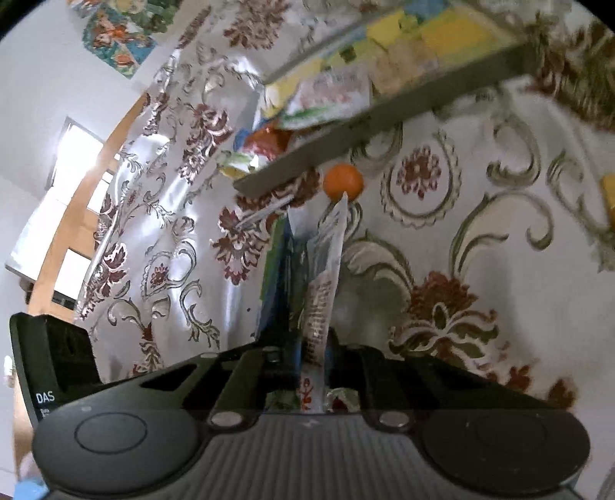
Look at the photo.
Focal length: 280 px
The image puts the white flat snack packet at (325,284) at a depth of 12.9 cm.
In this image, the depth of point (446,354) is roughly 14.6 cm.
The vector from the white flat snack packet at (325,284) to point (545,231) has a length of 13.4 cm.
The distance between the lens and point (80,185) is 56.0 cm.
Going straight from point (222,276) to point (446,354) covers 23.1 cm.
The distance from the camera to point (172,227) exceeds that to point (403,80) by 18.3 cm.
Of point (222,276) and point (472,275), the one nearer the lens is point (472,275).
